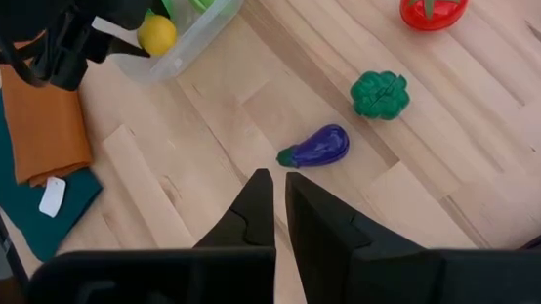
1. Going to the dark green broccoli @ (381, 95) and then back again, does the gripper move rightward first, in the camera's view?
yes
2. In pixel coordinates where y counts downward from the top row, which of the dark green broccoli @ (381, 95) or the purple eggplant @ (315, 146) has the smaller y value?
the dark green broccoli
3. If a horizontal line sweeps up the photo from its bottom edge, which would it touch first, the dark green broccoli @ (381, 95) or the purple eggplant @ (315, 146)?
the purple eggplant
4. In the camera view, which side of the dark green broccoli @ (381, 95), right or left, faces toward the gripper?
left
